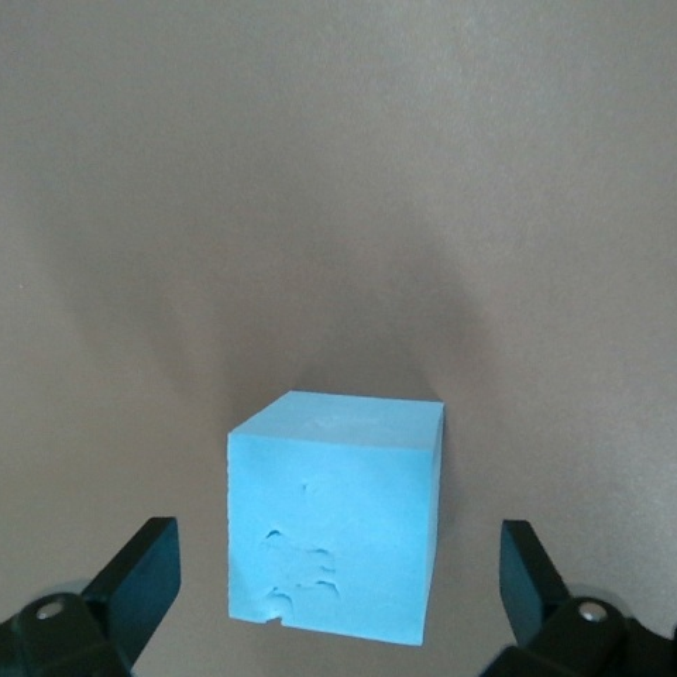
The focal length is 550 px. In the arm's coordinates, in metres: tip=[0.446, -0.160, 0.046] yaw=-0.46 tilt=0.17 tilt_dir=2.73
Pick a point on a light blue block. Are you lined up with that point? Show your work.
Light blue block: pixel (333, 473)
Going straight down, the gripper lands at: (339, 551)
Error right in the picture: about 0.001 m
Error up in the picture: about 0.026 m
Picture right, in the arm's axes = (cos(yaw), sin(yaw)) = (cos(-0.46), sin(-0.46)) = (0.896, -0.444)
Picture up, in the arm's axes = (-sin(yaw), cos(yaw)) = (0.444, 0.896)
Move = error right * picture right + error up * picture up = 0.001 * (0.896, -0.444) + 0.026 * (0.444, 0.896) = (0.012, 0.023) m
Goal = tip + move = (0.446, -0.160) + (0.012, 0.023) = (0.458, -0.137) m
Distance to move = sqrt(0.012^2 + 0.023^2) = 0.026 m
Lined up (within 0.02 m)? 0.026 >= 0.02, so no
